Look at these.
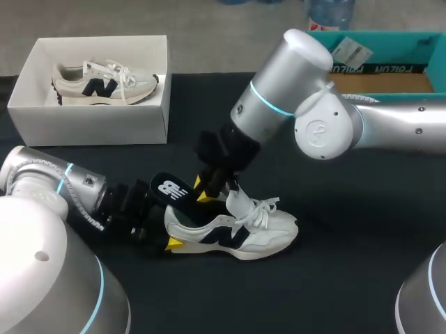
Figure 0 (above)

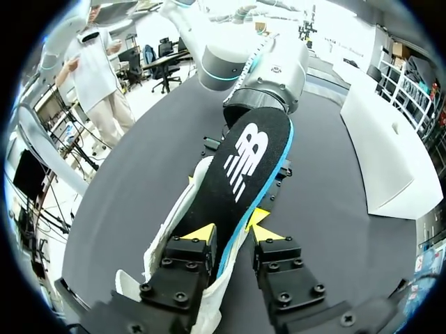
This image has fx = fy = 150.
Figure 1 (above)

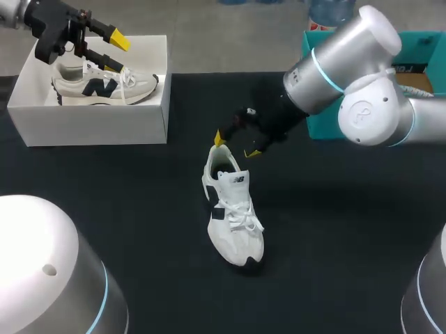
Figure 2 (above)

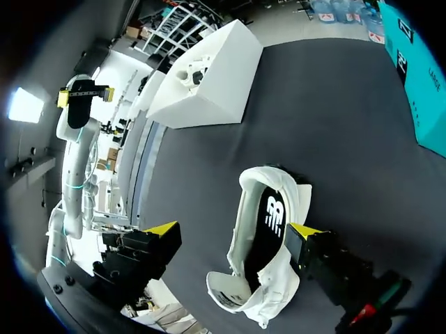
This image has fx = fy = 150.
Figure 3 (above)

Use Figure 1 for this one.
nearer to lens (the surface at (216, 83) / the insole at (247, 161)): The insole at (247, 161).
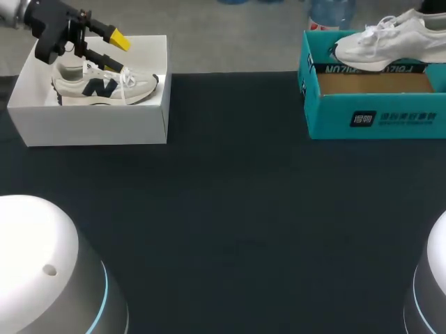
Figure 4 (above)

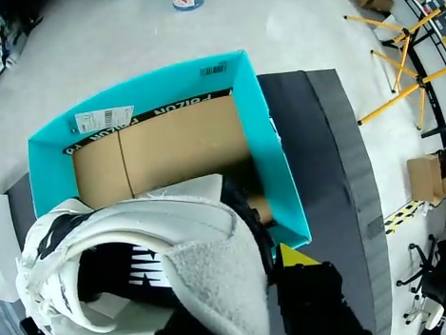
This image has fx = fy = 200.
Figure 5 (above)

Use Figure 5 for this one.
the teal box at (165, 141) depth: 15 inches.
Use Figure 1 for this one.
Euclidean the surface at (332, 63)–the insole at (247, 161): 84 inches.
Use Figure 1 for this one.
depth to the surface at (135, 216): 9 inches.
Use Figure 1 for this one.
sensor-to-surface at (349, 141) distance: 12 inches.
